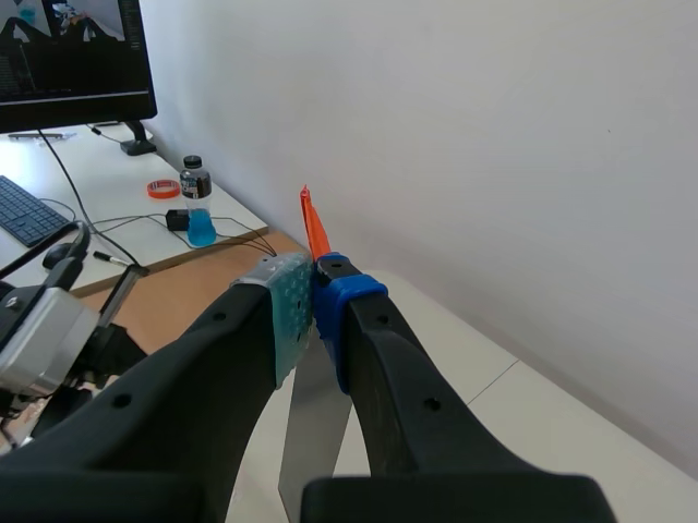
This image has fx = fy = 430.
What's the camera depth reading for the point at <574, 119> in millimeters? Just the number.
554
What's the camera depth reading for the point at <368, 108> in millimeters? Just the number.
807
What's the camera depth reading for the point at <488, 295> in millimeters? Just the number.
750
